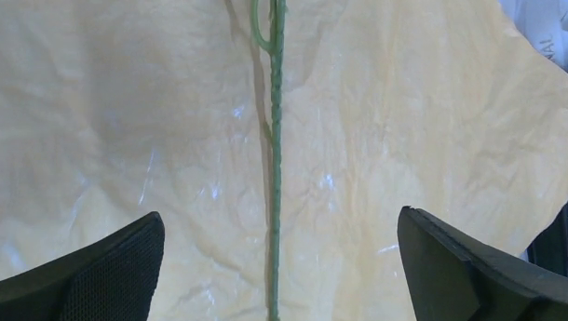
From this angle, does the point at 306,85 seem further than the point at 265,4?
Yes

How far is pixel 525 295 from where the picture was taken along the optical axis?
0.243 feet

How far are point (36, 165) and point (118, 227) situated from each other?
46 millimetres

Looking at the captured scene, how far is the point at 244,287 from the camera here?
0.241m

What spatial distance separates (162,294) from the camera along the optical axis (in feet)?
0.696

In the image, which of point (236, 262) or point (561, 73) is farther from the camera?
point (561, 73)

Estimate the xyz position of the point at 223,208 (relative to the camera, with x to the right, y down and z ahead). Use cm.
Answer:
(-3.3, 2.7, 22.2)

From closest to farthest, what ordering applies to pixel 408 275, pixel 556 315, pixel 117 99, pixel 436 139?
1. pixel 556 315
2. pixel 408 275
3. pixel 117 99
4. pixel 436 139

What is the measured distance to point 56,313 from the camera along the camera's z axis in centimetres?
7.9

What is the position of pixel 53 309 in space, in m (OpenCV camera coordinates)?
(-0.045, 0.029, 0.078)

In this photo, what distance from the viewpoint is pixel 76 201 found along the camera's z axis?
17.8cm

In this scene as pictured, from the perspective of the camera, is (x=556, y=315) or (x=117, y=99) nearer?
(x=556, y=315)

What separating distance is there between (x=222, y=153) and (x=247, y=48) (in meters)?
0.057

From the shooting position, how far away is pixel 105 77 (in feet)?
0.581

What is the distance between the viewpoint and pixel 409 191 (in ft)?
0.996

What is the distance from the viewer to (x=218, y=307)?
234 millimetres

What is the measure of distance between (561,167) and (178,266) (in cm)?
32.3

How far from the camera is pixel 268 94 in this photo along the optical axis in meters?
0.222

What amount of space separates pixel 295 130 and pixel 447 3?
0.498 ft

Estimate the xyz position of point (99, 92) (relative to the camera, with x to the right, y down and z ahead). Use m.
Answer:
(-0.081, -0.030, 0.177)

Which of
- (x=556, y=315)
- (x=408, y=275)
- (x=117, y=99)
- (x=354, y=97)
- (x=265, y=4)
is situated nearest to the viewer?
(x=556, y=315)

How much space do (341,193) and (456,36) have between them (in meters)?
0.147

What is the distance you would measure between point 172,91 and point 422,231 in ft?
0.428
